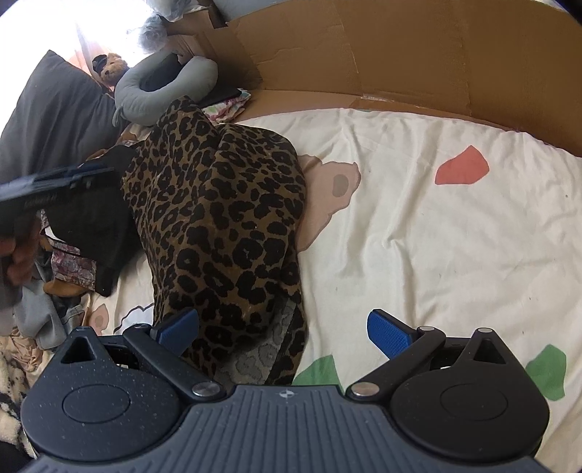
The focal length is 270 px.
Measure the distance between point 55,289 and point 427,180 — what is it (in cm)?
67.5

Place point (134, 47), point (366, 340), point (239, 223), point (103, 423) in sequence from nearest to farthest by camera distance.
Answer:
point (103, 423) → point (366, 340) → point (239, 223) → point (134, 47)

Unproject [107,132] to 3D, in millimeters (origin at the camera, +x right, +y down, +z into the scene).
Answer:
(-489, -311, 571)

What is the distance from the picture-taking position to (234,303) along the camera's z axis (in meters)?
0.233

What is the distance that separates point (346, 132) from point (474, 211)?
0.217 m

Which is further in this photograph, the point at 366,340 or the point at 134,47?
the point at 134,47

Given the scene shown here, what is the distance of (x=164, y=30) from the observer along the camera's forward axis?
0.525m

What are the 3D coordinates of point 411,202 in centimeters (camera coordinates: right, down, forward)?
(13.7, -4.8, 27.1)

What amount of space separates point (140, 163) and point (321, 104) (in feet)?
1.165

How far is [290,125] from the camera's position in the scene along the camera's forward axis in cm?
43.0

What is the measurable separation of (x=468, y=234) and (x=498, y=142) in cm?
15.6

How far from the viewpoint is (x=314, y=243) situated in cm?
29.3

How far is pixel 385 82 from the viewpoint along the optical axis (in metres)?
0.387

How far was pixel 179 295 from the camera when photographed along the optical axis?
0.209 m

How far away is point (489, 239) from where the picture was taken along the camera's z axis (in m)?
0.212

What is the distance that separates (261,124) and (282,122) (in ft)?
0.147

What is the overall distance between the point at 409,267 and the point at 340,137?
0.738ft

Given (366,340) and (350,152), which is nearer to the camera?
(366,340)

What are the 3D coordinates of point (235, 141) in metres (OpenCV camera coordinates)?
(-0.063, -0.130, 0.314)

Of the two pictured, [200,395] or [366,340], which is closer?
[200,395]

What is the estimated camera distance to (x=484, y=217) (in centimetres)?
22.5

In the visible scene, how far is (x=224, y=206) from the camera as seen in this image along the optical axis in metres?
0.259

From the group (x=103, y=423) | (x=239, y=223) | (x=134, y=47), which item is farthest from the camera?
(x=134, y=47)
